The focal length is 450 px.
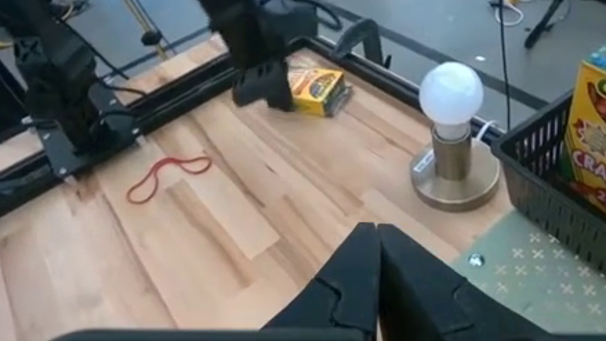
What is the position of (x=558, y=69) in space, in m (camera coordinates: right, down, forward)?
(1.112, -0.438, 1.840)

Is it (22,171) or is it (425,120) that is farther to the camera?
(22,171)

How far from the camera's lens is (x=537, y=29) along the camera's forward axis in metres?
1.997

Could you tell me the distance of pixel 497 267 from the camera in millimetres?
253

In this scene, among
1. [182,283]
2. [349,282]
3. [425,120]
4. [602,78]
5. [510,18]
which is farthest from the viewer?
[510,18]

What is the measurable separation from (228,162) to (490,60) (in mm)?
1770

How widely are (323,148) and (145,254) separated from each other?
0.248 metres

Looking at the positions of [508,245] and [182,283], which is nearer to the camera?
[508,245]

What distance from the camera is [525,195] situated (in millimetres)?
246

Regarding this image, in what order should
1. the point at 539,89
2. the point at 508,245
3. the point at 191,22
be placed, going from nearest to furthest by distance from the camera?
the point at 508,245 < the point at 539,89 < the point at 191,22

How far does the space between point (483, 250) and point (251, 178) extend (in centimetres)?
35.9

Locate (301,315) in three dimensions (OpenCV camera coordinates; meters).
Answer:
(0.000, 0.020, 0.062)

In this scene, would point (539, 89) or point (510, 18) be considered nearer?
point (539, 89)

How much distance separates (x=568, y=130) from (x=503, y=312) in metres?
0.228

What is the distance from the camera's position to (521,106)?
1738mm

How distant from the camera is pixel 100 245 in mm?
554

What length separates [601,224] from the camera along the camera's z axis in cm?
20.2

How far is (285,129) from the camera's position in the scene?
24.79 inches

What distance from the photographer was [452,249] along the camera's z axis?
43.9cm

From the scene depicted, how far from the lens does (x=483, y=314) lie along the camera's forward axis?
0.061 m

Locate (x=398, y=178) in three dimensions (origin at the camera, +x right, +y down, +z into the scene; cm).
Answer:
(11.3, 1.0, 51.9)

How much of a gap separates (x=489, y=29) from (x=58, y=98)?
2113mm

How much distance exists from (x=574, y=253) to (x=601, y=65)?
0.105 meters
